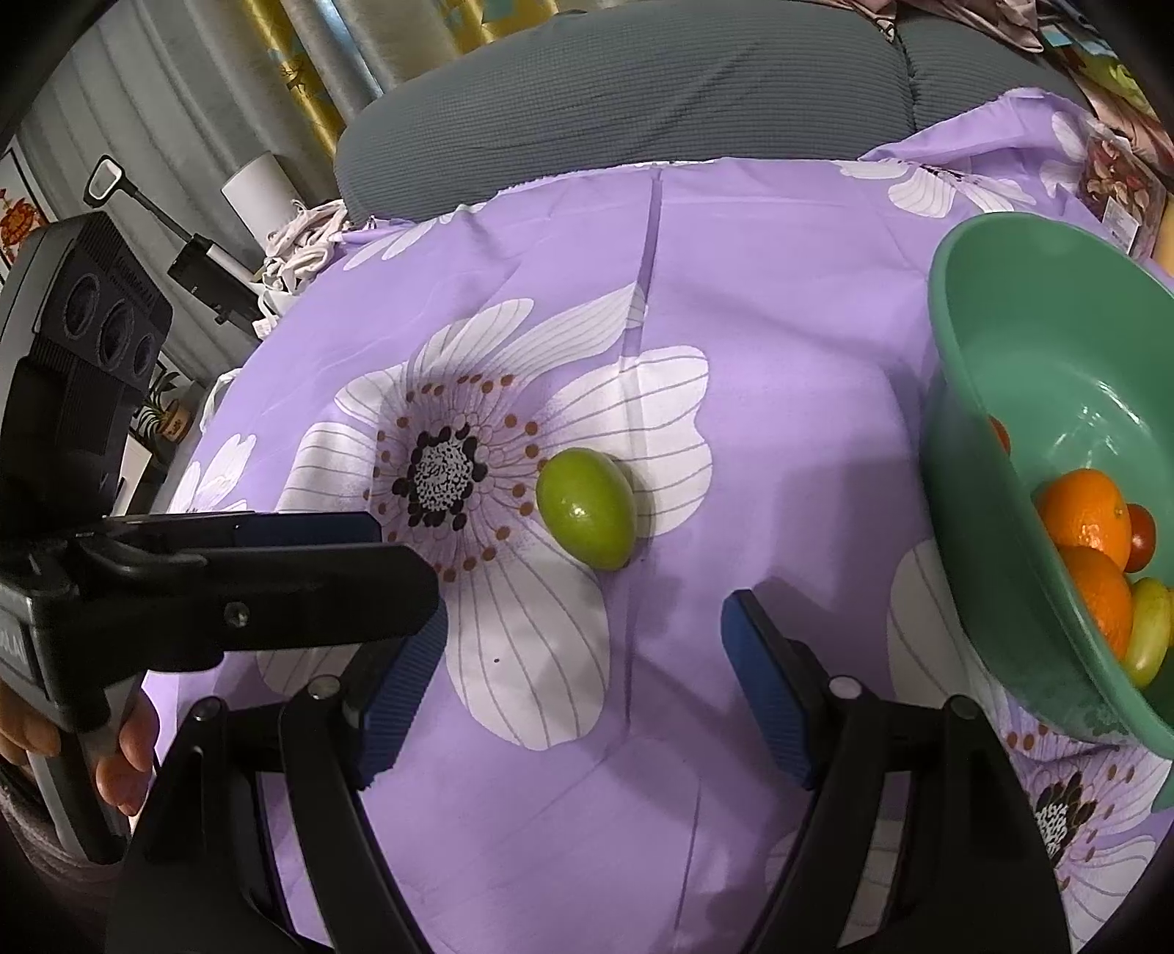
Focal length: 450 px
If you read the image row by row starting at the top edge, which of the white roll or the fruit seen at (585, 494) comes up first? The white roll
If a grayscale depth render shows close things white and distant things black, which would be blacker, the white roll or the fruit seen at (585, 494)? The white roll
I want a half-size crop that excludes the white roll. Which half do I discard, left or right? Left
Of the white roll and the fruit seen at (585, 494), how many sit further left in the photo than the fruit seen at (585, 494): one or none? One
